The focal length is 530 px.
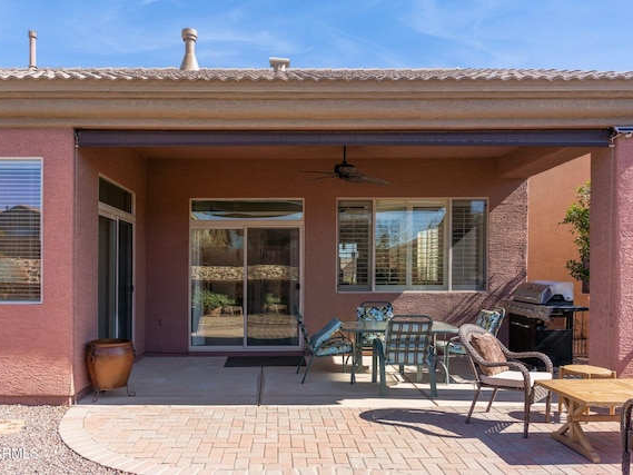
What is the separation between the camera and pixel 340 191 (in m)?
9.17

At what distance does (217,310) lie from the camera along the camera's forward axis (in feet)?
30.2

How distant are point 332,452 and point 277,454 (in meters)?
0.47

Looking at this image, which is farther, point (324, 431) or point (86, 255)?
point (86, 255)

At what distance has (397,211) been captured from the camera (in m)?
9.35

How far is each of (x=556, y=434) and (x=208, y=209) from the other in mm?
6404

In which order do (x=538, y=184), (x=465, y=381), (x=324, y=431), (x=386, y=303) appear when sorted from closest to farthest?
(x=324, y=431)
(x=465, y=381)
(x=386, y=303)
(x=538, y=184)

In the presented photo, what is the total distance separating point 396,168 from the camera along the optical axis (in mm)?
9234

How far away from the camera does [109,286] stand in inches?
293

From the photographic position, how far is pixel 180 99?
19.2 ft

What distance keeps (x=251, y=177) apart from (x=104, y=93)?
364cm

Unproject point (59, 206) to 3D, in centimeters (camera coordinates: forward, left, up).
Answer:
(586, 287, 35)

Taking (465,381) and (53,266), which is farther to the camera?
(465,381)

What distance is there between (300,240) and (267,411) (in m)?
3.90

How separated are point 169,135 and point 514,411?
4974 mm

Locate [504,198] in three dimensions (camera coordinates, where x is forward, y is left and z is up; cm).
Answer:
(928, -331, 69)

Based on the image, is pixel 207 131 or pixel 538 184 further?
pixel 538 184

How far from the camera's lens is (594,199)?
6420 millimetres

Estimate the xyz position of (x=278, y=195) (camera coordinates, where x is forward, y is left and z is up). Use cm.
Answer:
(917, 66, 74)

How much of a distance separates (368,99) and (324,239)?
11.9 ft

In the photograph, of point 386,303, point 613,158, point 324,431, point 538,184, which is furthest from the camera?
point 538,184

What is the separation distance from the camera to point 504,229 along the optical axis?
9.29 meters

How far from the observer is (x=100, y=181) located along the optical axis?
22.6 ft
